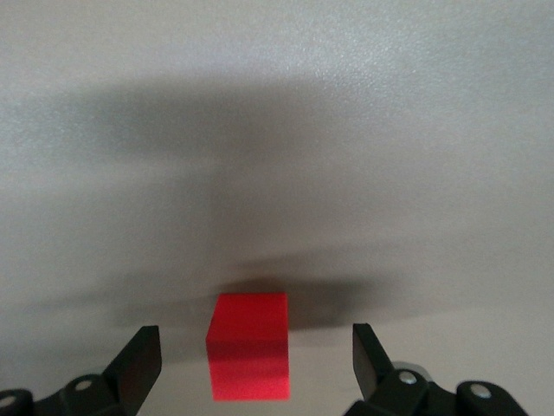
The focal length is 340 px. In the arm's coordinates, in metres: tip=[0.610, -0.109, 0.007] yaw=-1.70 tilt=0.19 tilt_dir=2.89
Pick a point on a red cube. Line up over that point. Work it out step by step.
Red cube: pixel (247, 340)
Spot straight below the gripper: (256, 331)
Error right in the image ≈ -0.003 m
Error up in the image ≈ 0.010 m, after correcting for the viewing angle (in raw pixels, the point is below the landing spot)
Image right, in the arm's axes = (cos(yaw), sin(yaw)) = (cos(-1.70), sin(-1.70)) = (-0.129, -0.992)
Image up, in the arm's axes = (-sin(yaw), cos(yaw)) = (0.992, -0.129)
Move = error right × image right + error up × image up = -0.003 × (-0.129, -0.992) + 0.010 × (0.992, -0.129) = (0.010, 0.002) m
Target = tip + move = (0.610, -0.109) + (0.010, 0.002) = (0.620, -0.107) m
Length of the move = √(0.010² + 0.002²) = 0.010 m
Lined up to begin with (within 0.02 m)? 0.010 < 0.02, so yes
